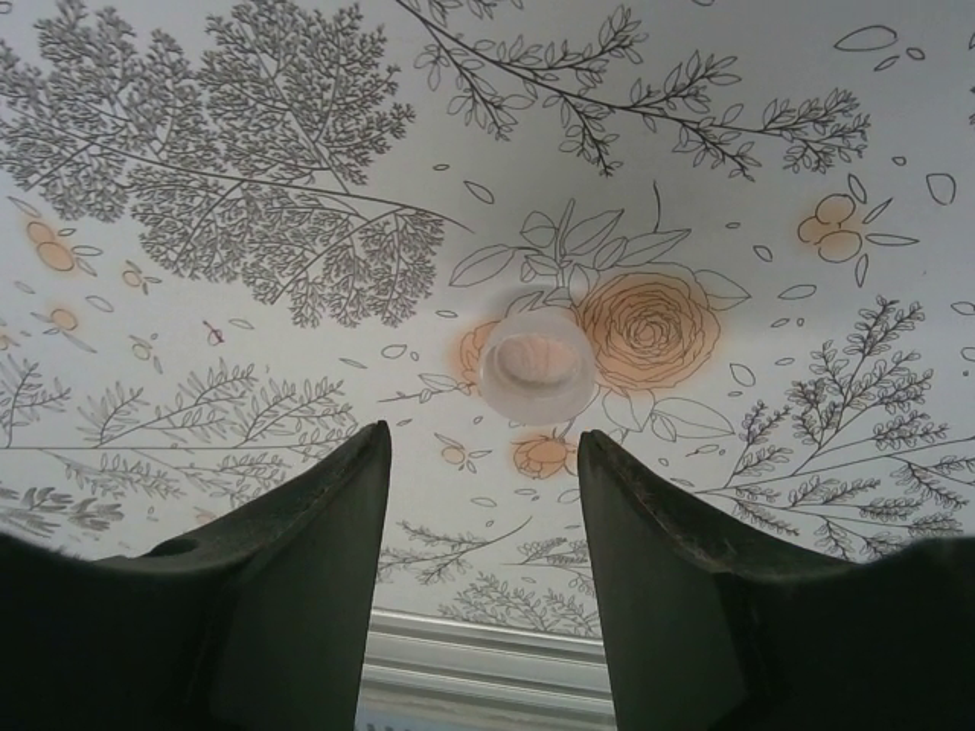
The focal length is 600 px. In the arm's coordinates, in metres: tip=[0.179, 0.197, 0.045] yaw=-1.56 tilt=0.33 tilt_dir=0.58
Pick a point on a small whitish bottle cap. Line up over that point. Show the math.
Small whitish bottle cap: at (537, 366)
Going straight down, the gripper lands at: (505, 367)
Error right in the picture ~ 0.010 m
Error up in the picture ~ 0.001 m
Picture right, in the arm's axes = (cos(yaw), sin(yaw)) = (cos(-1.56), sin(-1.56)) = (0.011, -1.000)
Picture up, in the arm's axes = (-sin(yaw), cos(yaw)) = (1.000, 0.011)
Move = error right * picture right + error up * picture up = 0.010 * (0.011, -1.000) + 0.001 * (1.000, 0.011) = (0.001, -0.010) m
Goal = tip + move = (0.179, 0.197) + (0.001, -0.010) = (0.180, 0.187) m
Distance to move = sqrt(0.001**2 + (-0.010)**2) = 0.010 m
Lined up already (within 0.02 m)? 0.010 < 0.02, so yes
